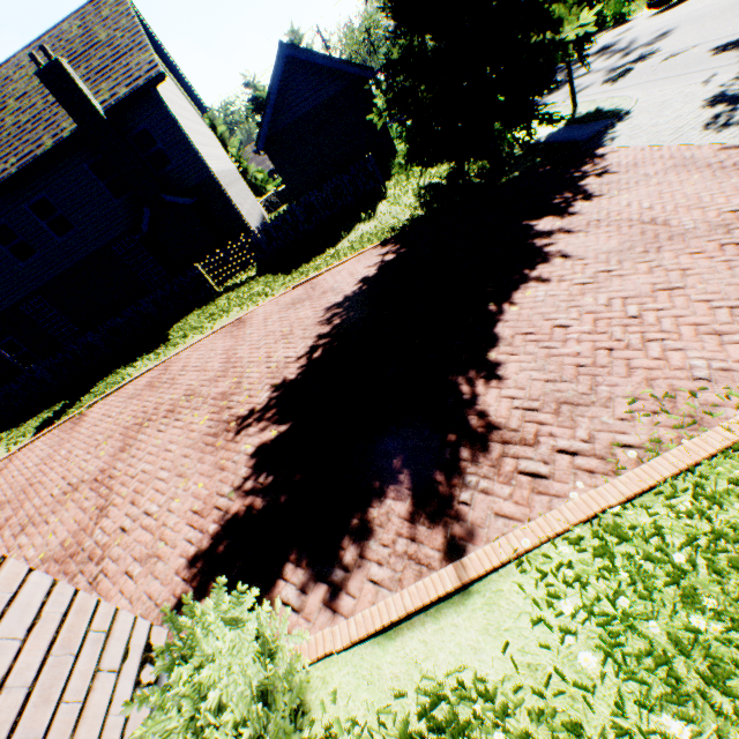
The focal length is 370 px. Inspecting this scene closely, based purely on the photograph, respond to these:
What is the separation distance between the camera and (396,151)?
1684 centimetres

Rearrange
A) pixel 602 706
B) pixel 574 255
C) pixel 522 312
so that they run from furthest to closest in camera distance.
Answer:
pixel 574 255, pixel 522 312, pixel 602 706

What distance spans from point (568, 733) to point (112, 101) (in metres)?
20.1

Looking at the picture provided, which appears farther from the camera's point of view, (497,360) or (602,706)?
(497,360)

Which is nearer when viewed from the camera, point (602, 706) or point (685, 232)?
point (602, 706)

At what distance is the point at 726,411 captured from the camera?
3.30 metres

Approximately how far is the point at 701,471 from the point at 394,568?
8.79ft

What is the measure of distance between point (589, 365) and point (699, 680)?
298cm

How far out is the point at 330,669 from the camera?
114 inches

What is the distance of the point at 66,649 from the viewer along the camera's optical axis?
105 inches

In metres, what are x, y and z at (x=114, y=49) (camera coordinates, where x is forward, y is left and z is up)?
(14.71, 10.14, 12.76)

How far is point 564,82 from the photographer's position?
19703 millimetres

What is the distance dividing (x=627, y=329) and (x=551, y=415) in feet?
5.53

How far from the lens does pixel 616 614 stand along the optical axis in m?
2.43

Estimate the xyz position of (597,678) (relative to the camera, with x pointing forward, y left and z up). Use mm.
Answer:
(2270, -1401, -1897)

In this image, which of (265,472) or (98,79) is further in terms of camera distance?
(98,79)

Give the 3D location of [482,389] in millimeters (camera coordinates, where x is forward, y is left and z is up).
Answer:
(4711, -1435, -258)

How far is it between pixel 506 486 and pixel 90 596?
368 centimetres

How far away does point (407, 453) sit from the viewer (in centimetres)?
437

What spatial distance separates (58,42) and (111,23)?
2.73m

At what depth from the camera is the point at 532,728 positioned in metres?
2.22

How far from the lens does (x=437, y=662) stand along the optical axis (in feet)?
8.86

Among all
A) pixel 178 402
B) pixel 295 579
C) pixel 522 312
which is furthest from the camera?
pixel 178 402
